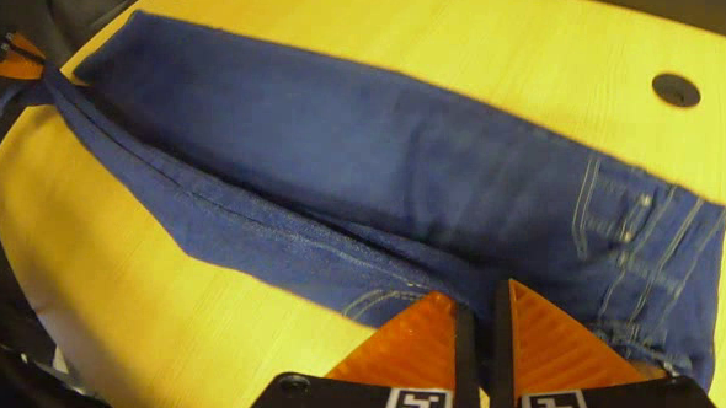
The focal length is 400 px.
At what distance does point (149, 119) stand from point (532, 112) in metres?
0.419

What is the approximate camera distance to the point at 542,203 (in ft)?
0.862

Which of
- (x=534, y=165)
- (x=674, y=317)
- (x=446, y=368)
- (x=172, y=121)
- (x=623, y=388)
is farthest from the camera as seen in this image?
(x=172, y=121)

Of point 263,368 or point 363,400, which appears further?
point 263,368

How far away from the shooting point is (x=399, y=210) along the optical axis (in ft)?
0.962

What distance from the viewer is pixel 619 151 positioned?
0.892 ft

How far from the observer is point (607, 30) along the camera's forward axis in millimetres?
333

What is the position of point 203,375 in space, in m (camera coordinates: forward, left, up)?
(0.265, 0.133, -0.156)

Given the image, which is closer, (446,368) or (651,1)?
(446,368)

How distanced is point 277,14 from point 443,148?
34.5cm

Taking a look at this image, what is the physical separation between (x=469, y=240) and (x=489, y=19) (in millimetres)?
294

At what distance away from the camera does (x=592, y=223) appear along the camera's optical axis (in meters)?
0.243

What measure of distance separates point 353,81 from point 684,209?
0.319 m

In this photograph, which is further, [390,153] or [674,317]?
[390,153]

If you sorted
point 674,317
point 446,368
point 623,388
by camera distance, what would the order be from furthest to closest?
point 674,317 → point 446,368 → point 623,388

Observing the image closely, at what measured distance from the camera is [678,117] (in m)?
0.267

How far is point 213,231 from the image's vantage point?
0.968 feet

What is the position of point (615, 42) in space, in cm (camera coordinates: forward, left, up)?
(32.3, -26.6, 19.1)

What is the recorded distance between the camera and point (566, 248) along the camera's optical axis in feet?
0.793

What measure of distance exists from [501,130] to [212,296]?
0.923 feet

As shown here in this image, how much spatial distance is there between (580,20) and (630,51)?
0.076 metres

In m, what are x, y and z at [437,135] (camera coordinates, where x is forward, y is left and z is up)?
(0.315, -0.061, 0.063)

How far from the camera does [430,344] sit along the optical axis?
103 millimetres
